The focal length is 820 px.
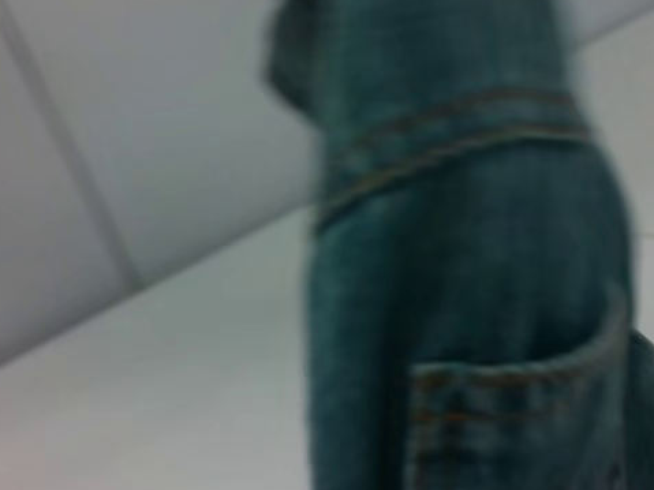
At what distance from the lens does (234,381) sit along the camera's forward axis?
467 millimetres

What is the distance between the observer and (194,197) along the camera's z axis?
26.17 inches

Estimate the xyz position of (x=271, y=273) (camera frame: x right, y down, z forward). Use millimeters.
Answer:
(-41, 21, 601)

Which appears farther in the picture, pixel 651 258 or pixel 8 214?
pixel 8 214

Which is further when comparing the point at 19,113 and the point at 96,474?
the point at 19,113

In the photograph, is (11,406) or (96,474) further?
(11,406)

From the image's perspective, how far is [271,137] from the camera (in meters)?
0.692

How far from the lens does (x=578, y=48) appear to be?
0.877 metres

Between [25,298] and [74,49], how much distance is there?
0.602 feet

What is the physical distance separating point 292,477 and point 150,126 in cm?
34.6

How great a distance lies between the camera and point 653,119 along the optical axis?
0.649 m

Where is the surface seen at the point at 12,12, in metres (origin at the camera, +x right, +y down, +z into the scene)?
(-0.211, -0.156, 0.554)

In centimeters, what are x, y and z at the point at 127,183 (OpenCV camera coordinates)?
(-15.2, -4.7, 62.9)

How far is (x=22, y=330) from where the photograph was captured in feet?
2.006

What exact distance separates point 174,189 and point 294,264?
123 millimetres

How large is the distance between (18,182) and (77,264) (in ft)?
0.253

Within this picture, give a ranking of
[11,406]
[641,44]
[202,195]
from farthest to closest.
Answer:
1. [641,44]
2. [202,195]
3. [11,406]

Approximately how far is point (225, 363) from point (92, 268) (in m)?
0.191

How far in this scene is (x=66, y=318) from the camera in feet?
2.061

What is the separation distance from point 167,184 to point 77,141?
80mm

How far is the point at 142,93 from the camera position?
2.029ft

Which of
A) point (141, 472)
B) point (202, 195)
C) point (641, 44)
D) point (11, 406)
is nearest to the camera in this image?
point (141, 472)

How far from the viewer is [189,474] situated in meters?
0.395
